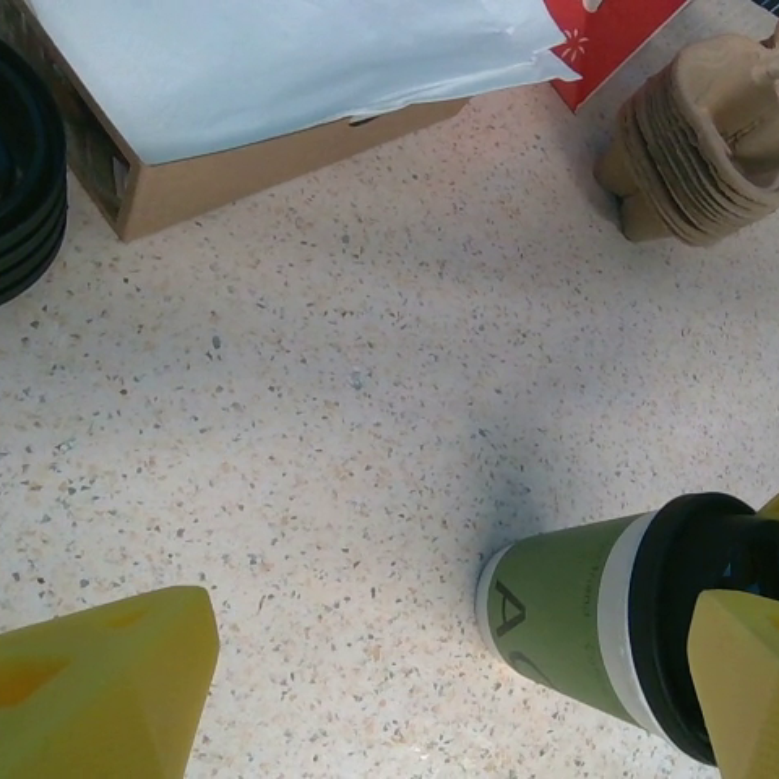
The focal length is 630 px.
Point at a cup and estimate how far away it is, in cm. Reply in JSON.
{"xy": [585, 607], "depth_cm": 22.0}
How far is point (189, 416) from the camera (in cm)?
24.9
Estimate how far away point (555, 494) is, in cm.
34.0
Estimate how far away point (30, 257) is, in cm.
19.9
